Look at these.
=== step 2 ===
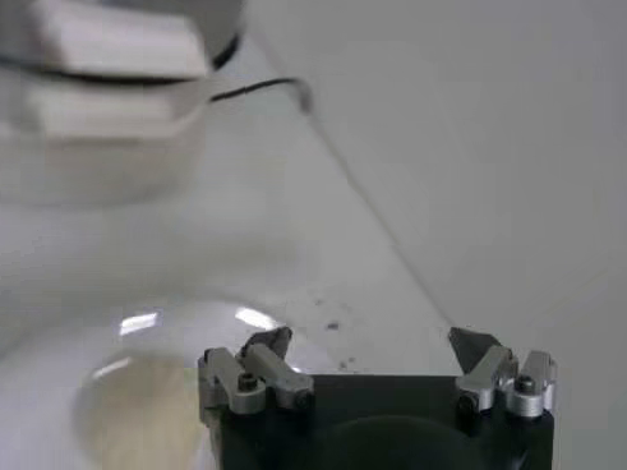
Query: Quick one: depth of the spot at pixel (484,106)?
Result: 17in
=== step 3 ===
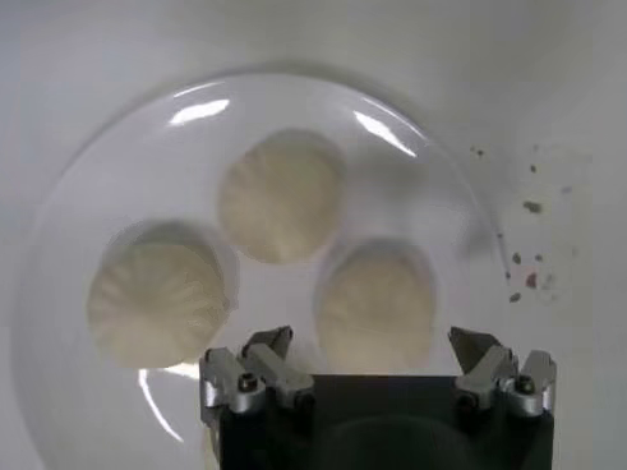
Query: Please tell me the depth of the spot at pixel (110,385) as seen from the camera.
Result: 11in
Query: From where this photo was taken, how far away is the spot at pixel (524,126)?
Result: 12in
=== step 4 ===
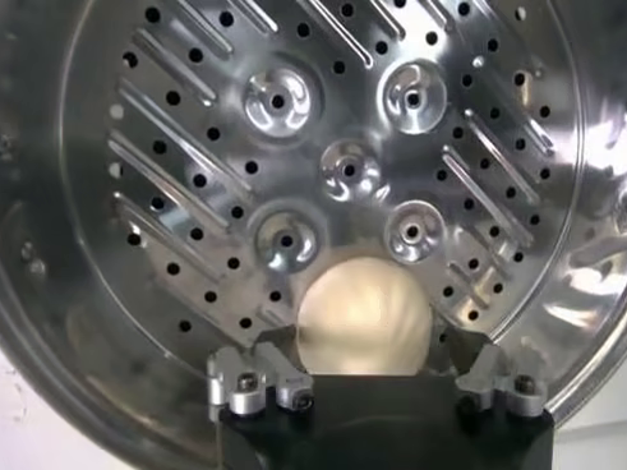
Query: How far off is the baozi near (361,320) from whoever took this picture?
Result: 9in
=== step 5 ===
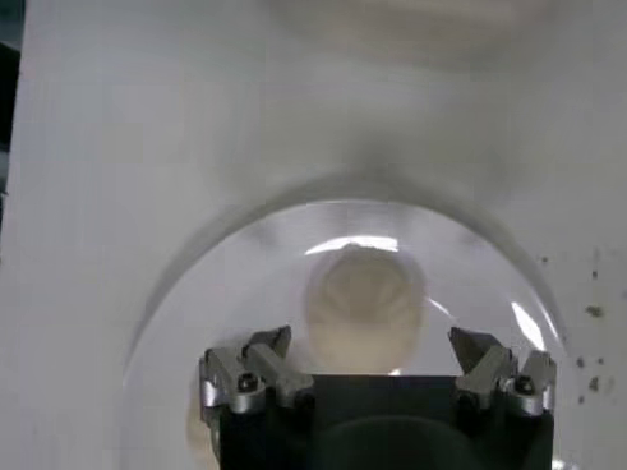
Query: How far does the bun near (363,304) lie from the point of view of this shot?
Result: 12in
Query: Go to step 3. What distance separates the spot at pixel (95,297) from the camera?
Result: 10in
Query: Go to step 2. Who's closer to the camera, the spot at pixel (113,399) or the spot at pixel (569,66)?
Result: the spot at pixel (113,399)
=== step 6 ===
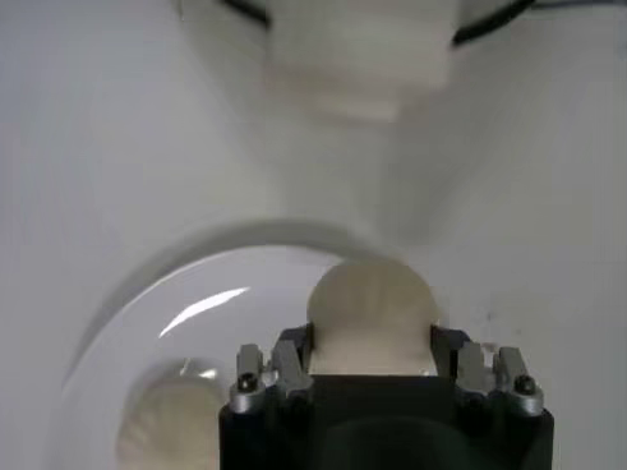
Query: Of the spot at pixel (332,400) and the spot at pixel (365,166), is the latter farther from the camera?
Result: yes
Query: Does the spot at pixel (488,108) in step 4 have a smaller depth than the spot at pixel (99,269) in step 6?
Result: yes
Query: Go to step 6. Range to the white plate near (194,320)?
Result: 14in
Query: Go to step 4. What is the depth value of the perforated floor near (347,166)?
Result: 9in
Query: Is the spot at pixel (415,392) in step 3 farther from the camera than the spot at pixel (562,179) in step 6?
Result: no
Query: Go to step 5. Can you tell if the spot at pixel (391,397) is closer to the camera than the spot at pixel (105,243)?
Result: yes
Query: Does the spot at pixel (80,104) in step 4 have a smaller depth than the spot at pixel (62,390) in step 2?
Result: yes
